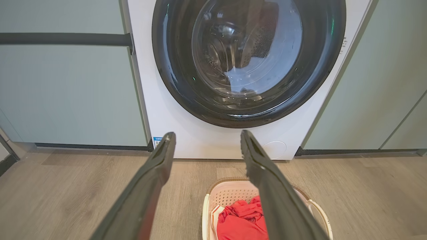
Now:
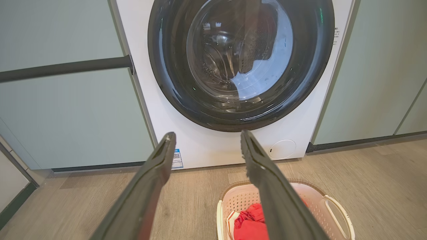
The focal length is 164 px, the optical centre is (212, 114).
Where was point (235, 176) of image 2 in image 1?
[223, 171]
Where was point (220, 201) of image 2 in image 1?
[207, 195]
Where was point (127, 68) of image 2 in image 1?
[127, 47]
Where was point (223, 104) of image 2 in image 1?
[223, 99]
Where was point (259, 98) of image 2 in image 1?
[259, 97]
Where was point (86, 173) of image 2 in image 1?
[70, 151]
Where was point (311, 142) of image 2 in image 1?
[301, 147]
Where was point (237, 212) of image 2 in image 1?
[221, 207]
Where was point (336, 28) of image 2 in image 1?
[344, 38]
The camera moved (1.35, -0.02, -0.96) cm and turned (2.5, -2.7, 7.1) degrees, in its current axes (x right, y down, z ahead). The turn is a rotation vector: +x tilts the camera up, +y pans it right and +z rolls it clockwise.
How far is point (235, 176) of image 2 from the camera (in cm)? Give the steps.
In image 1: (223, 171)
Lens distortion: small
With the camera's turn undone = (223, 171) rotated by (-2.5, 2.7, -7.1) degrees = (239, 177)
Shift in x = 239 − 235 = 4 px, too small to triangulate
Depth by eye ≈ 67.8 cm
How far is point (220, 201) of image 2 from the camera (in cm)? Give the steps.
In image 1: (207, 195)
Lens distortion: small
With the camera's turn undone = (207, 195) rotated by (-2.5, 2.7, -7.1) degrees = (225, 204)
Shift in x = 225 − 220 = 5 px, too small to triangulate
Depth by eye ≈ 42.9 cm
